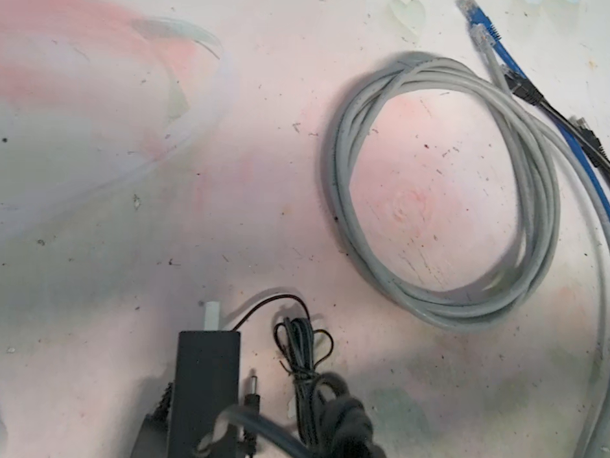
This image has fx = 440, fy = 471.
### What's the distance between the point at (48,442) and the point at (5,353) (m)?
The distance from the point at (48,442) to the point at (5,353) is 0.043 m.

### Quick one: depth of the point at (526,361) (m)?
The point at (526,361) is at a depth of 0.300 m.

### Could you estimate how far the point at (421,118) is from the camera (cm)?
The camera is separated from the point at (421,118) by 32.8 cm.

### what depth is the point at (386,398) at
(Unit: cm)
Along the camera's viewing axis, the point at (386,398) is 26.3 cm out.

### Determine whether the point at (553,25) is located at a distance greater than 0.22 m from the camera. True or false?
True.

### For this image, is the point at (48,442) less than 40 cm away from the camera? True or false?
True.

